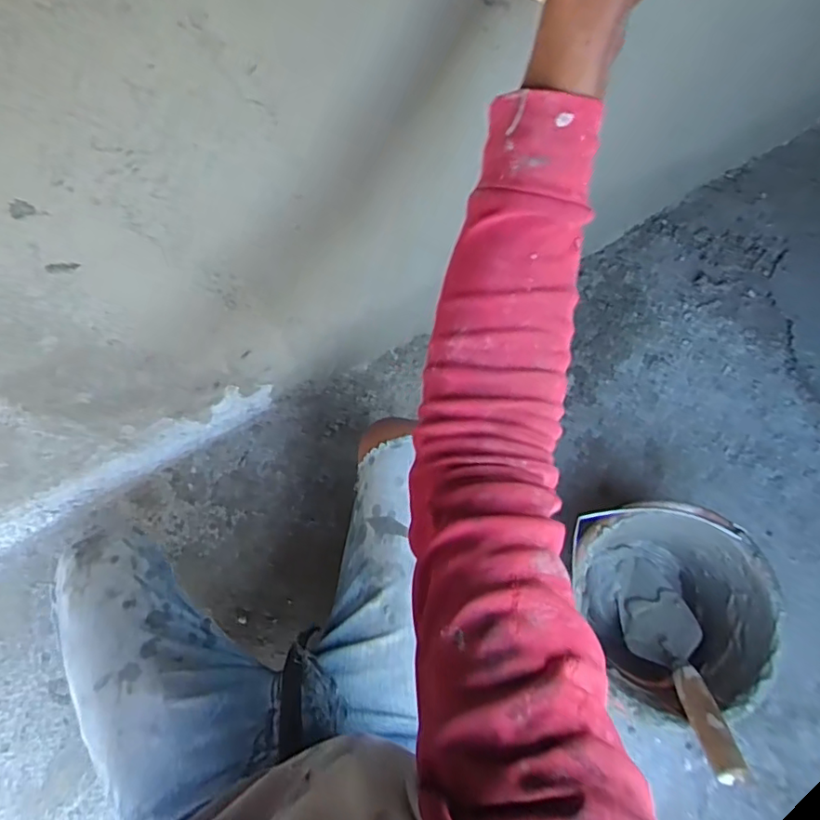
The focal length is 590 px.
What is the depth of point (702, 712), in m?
0.663
